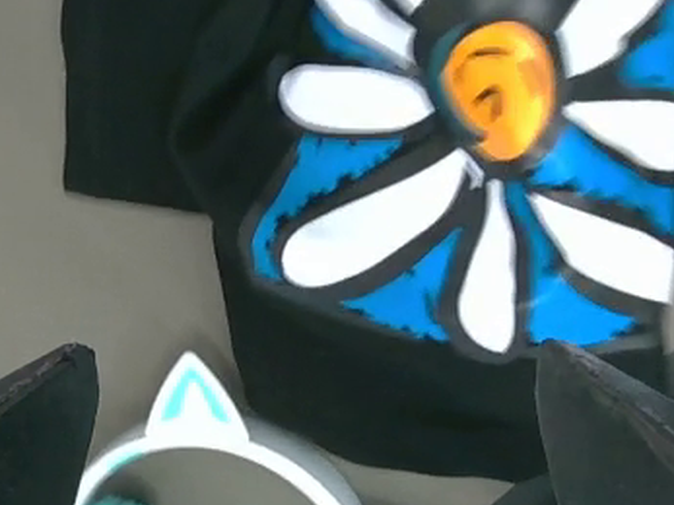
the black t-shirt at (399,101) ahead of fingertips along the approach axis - 13 centimeters
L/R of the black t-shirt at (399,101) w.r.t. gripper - Right
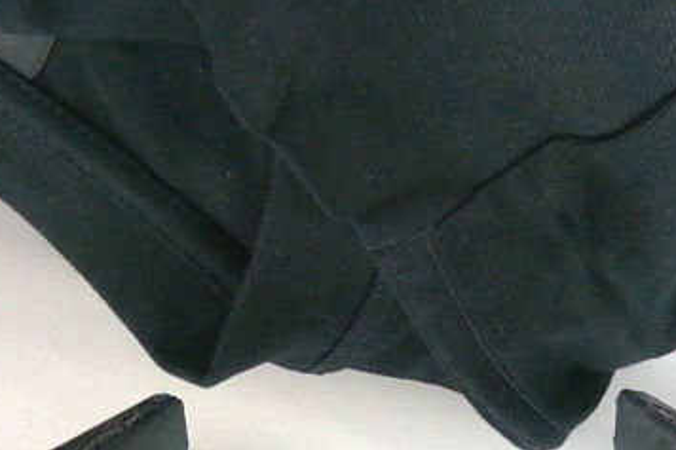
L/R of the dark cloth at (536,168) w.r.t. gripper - Right
